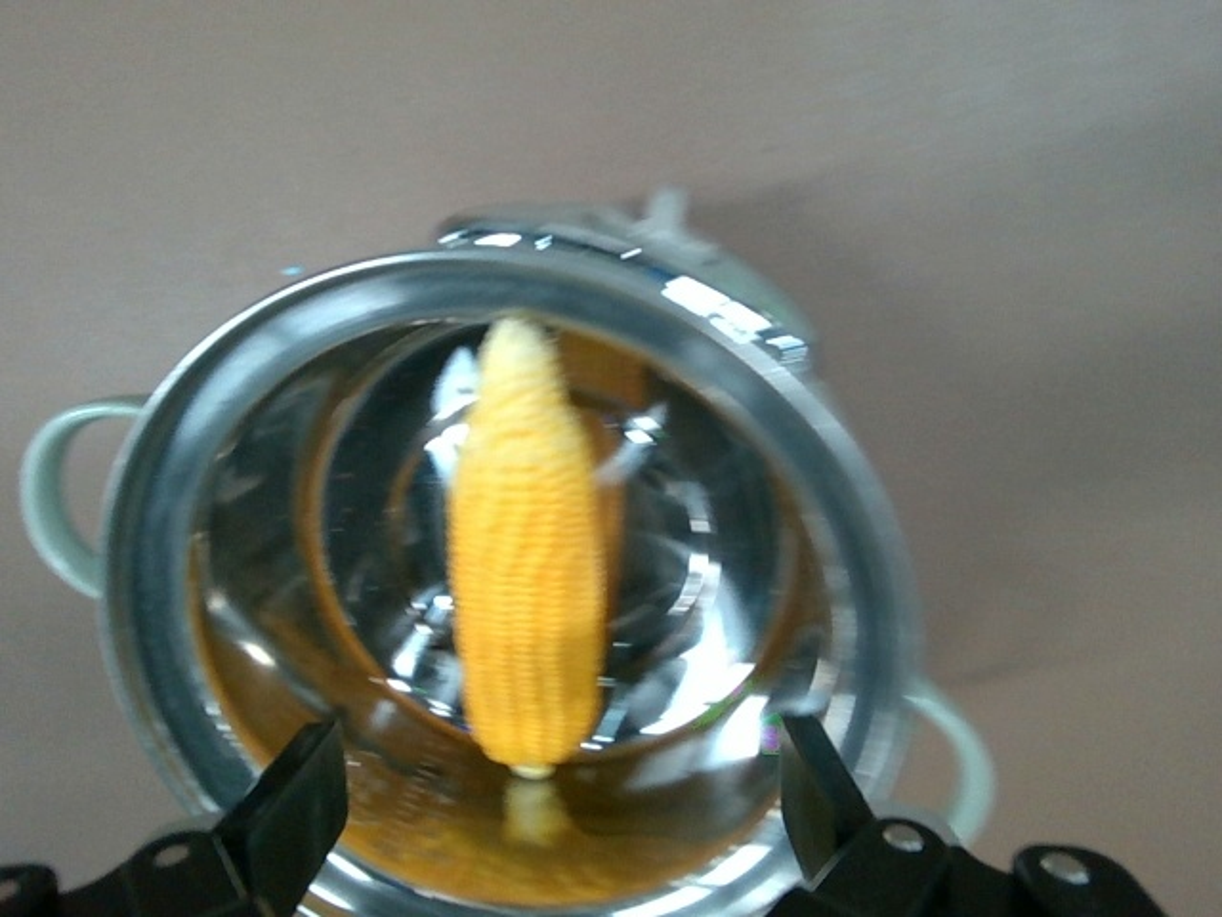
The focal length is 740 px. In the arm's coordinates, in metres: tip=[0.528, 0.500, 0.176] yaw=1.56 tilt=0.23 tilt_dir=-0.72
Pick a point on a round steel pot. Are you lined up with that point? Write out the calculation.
Round steel pot: pixel (841, 518)
Where the gripper would land: (608, 601)
Error right in the picture ≈ 0.062 m
Error up in the picture ≈ 0.039 m
Picture right, in the arm's axes = (cos(yaw), sin(yaw)) = (cos(1.56), sin(1.56)) = (0.011, 1.000)
Picture up, in the arm's axes = (-sin(yaw), cos(yaw)) = (-1.000, 0.011)
Move = error right · picture right + error up · picture up = 0.062 · (0.011, 1.000) + 0.039 · (-1.000, 0.011) = (-0.038, 0.062) m
Target = tip + move = (0.528, 0.500) + (-0.038, 0.062) = (0.490, 0.562) m
Distance to move = √((-0.038)² + 0.062²) = 0.073 m
Lined up (within 0.02 m)? 0.073 ≥ 0.02, so no
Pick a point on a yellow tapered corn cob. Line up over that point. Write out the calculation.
Yellow tapered corn cob: pixel (526, 583)
Where the gripper would land: (608, 601)
Error right in the picture ≈ -0.021 m
Error up in the picture ≈ 0.011 m
Picture right, in the arm's axes = (cos(yaw), sin(yaw)) = (cos(1.56), sin(1.56)) = (0.011, 1.000)
Picture up, in the arm's axes = (-sin(yaw), cos(yaw)) = (-1.000, 0.011)
Move = error right · picture right + error up · picture up = -0.021 · (0.011, 1.000) + 0.011 · (-1.000, 0.011) = (-0.011, -0.021) m
Target = tip + move = (0.528, 0.500) + (-0.011, -0.021) = (0.517, 0.479) m
Distance to move = √((-0.011)² + (-0.021)²) = 0.024 m
Already lined up (within 0.02 m)? 0.024 ≥ 0.02, so no
